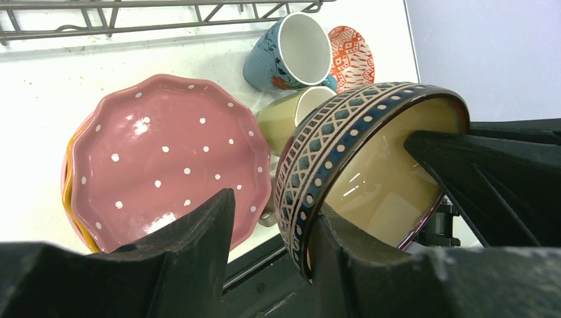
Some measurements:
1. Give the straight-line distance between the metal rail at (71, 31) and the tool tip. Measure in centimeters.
roughly 27.7 cm
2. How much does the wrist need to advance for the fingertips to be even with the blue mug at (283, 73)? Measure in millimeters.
roughly 195 mm
